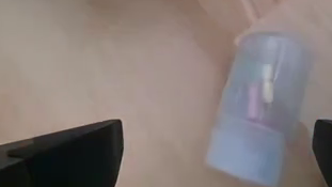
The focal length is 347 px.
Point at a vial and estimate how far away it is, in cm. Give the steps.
Location: (261, 108)
Edge pixels: (239, 179), (280, 34)
Apparent span = sqrt((280 - 239)^2 + (179 - 34)^2) = 151 px
Real span ≈ 7.4 cm
Distance from the camera = focal length * real span / apparent span = 347 * 7.4 / 151 = 17.0 cm
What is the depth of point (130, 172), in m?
0.164
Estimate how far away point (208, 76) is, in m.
0.173
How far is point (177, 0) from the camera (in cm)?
18.3
